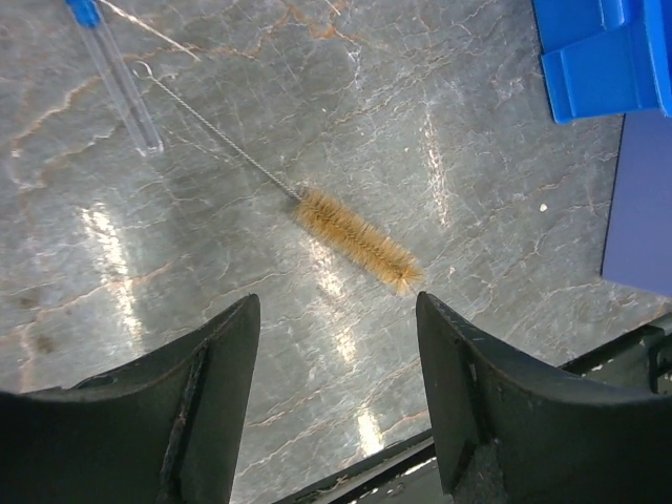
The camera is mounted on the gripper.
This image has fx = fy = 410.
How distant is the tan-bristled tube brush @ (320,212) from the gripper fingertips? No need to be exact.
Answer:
About 11 cm
